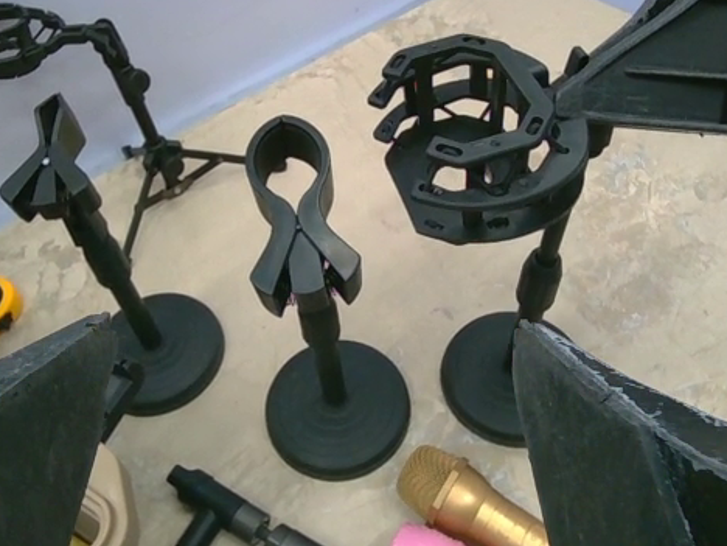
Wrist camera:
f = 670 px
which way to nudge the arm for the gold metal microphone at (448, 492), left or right right
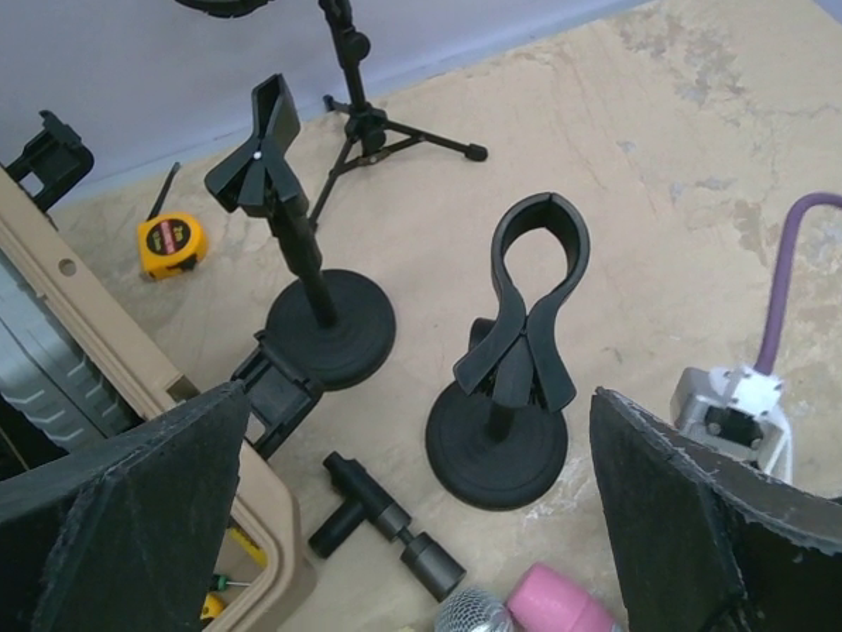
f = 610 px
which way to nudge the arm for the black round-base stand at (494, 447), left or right right
